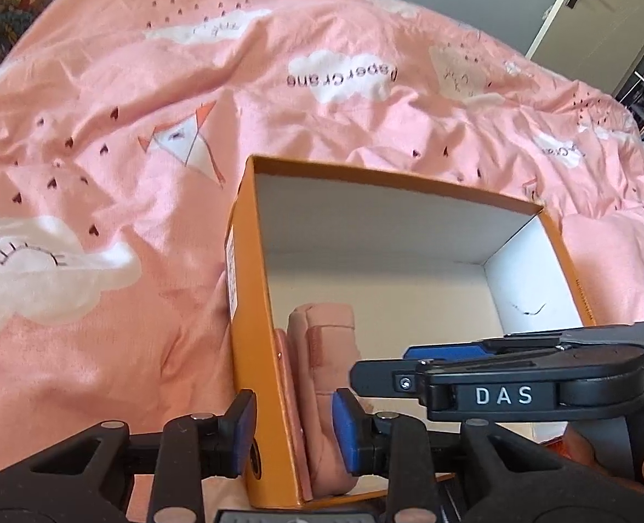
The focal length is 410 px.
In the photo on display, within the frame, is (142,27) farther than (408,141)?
Yes

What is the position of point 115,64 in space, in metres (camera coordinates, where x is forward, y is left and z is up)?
(0.454, 0.270, 0.273)

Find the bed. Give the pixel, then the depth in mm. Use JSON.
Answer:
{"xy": [75, 166], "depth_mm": 355}

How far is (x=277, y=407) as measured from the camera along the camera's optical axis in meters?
0.18

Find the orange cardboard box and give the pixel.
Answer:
(249, 286)

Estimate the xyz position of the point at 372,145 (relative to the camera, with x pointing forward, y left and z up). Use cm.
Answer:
(53.3, -6.8, 15.7)

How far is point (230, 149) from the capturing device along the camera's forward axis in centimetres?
42.3

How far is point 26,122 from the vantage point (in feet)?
1.16

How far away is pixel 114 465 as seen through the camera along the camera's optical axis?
7.1cm

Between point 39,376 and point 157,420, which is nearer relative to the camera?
point 39,376

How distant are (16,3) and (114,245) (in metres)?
1.74

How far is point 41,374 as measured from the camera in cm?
17.5

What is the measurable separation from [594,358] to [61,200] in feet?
1.29

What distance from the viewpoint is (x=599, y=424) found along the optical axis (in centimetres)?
14.1

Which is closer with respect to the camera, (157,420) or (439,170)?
(157,420)

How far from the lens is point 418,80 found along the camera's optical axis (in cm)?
61.2

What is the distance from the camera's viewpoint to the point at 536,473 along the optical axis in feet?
0.21

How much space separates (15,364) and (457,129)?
23.69 inches

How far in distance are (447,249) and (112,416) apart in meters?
0.34
